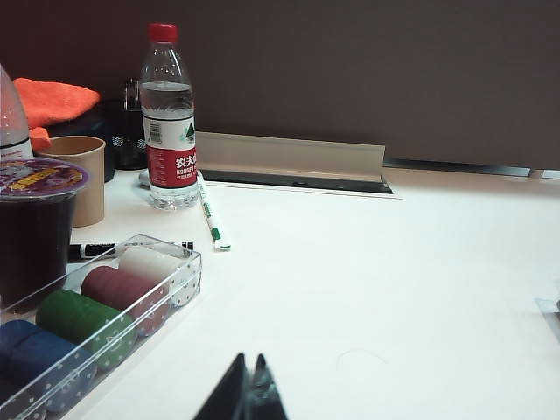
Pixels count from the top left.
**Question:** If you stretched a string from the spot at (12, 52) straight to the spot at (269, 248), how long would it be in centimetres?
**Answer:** 58.8 cm

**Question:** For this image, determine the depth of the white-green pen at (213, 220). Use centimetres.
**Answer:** 50.8 cm

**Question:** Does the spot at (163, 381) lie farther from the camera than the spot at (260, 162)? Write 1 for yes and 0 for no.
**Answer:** 0

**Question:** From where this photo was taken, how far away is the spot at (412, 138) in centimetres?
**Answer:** 73.1 cm

